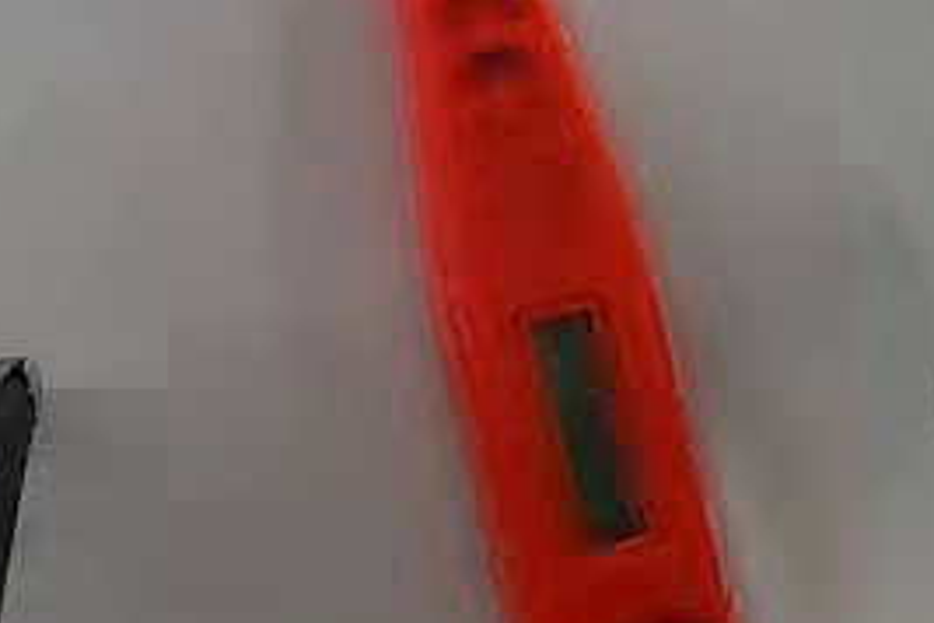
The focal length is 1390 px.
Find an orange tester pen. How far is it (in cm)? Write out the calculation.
Position in the image: (554, 337)
Edges: (428, 279), (635, 228)
Span in pixels = sqrt((635 - 428)^2 + (279 - 228)^2) = 213 px
Physical span ≈ 1.6 cm
Depth = focal length * physical span / span in pixels = 1390 * 1.6 / 213 = 10.4 cm
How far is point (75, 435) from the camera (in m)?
0.106
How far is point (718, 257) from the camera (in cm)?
11.4
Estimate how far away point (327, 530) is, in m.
0.109
